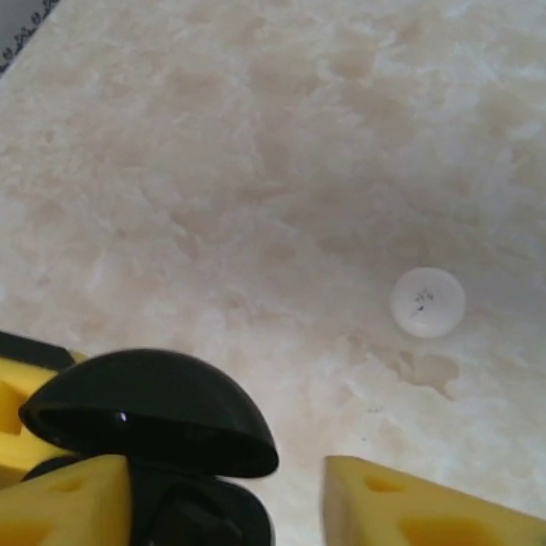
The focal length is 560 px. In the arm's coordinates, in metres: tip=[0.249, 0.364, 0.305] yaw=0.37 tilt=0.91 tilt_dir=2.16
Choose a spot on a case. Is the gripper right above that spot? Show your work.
Case: pixel (193, 539)
Where the gripper would land: (233, 486)
Error right in the picture: about -0.007 m
Error up in the picture: about -0.009 m
Picture right, in the arm's axes = (cos(yaw), sin(yaw)) = (cos(0.37), sin(0.37)) = (0.932, 0.362)
Picture up, in the arm's axes = (-sin(yaw), cos(yaw)) = (-0.362, 0.932)
Move = error right * picture right + error up * picture up = -0.007 * (0.932, 0.362) + (-0.009) * (-0.362, 0.932) = (-0.003, -0.011) m
New position = tip + move = (0.249, 0.364) + (-0.003, -0.011) = (0.246, 0.353) m
Length of the move = sqrt((-0.003)^2 + (-0.011)^2) = 0.011 m
Lined up (within 0.02 m)? 0.011 < 0.02, so yes
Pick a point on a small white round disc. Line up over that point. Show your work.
Small white round disc: pixel (427, 304)
Where the gripper would land: (233, 486)
Error right in the picture: about 0.066 m
Error up in the picture: about 0.130 m
Picture right, in the arm's axes = (cos(yaw), sin(yaw)) = (cos(0.37), sin(0.37)) = (0.932, 0.362)
Picture up, in the arm's axes = (-sin(yaw), cos(yaw)) = (-0.362, 0.932)
Move = error right * picture right + error up * picture up = 0.066 * (0.932, 0.362) + 0.130 * (-0.362, 0.932) = (0.014, 0.145) m
New position = tip + move = (0.249, 0.364) + (0.014, 0.145) = (0.263, 0.509) m
Length of the move = sqrt(0.014^2 + 0.145^2) = 0.146 m
Already lined up (within 0.02 m)? 0.146 >= 0.02, so no
